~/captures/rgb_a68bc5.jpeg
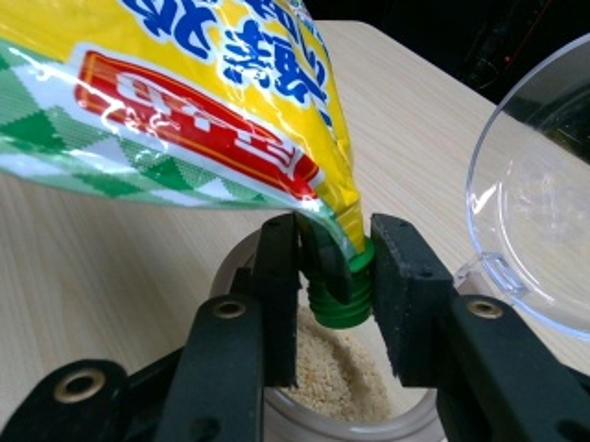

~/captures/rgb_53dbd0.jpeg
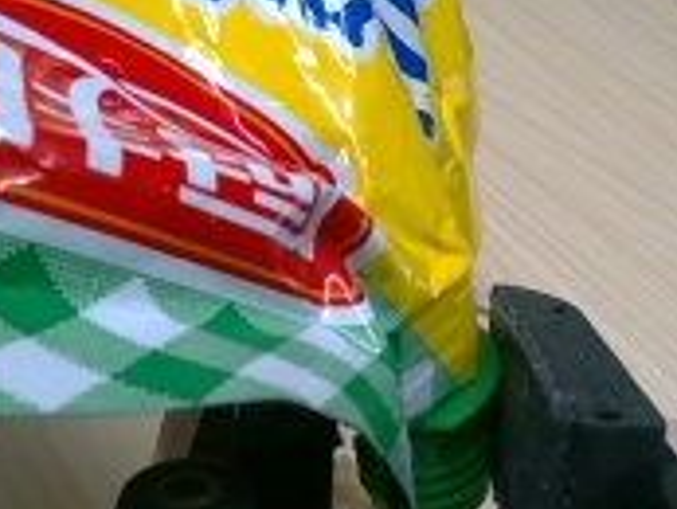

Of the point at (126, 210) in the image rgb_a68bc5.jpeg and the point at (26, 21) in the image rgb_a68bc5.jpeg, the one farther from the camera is the point at (126, 210) in the image rgb_a68bc5.jpeg.
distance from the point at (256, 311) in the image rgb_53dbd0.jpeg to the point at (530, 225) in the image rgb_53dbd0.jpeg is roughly 273mm
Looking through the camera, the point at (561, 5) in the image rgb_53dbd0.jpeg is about 482mm away.
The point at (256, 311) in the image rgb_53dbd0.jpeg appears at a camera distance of 62mm.
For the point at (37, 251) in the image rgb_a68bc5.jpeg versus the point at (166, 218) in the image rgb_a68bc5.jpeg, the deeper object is the point at (166, 218) in the image rgb_a68bc5.jpeg.
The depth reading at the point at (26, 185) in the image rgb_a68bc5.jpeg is 245mm.
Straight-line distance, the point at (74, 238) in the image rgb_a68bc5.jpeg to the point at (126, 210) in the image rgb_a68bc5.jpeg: 34mm.
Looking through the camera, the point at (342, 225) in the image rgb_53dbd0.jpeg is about 67mm away.
